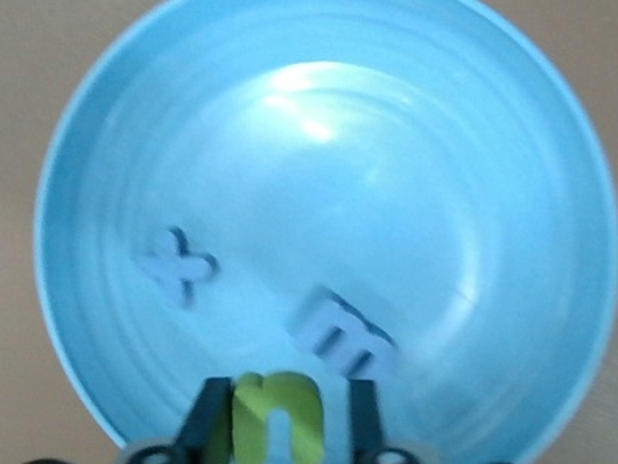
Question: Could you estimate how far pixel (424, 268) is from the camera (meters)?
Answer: The camera is 0.224m from pixel (424, 268).

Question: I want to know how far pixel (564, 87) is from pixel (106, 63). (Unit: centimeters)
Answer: They're about 15.2cm apart.

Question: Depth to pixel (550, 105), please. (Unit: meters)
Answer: Roughly 0.198m.

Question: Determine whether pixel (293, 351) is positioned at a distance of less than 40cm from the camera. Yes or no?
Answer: yes

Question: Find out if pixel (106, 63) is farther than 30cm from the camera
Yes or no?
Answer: no

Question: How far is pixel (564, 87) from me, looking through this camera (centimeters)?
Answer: 19.2cm.

